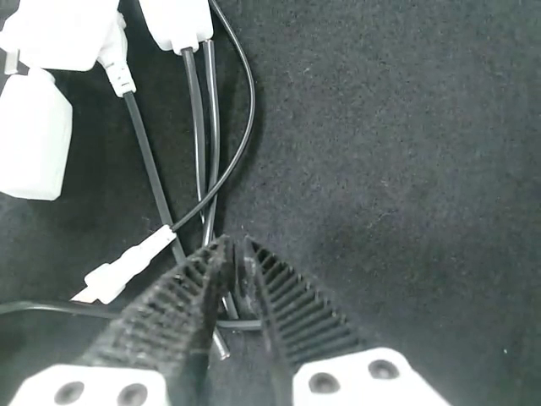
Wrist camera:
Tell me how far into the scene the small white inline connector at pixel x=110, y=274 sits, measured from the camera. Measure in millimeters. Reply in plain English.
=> The small white inline connector at pixel x=110, y=274 sits about 158 mm away.
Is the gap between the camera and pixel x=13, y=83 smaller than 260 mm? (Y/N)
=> Y
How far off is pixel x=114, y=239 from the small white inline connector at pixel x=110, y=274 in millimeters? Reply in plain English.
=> Estimated: 24 mm.
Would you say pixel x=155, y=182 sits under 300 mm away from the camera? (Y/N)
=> Y
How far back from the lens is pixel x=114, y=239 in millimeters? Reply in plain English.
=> Looks like 178 mm.
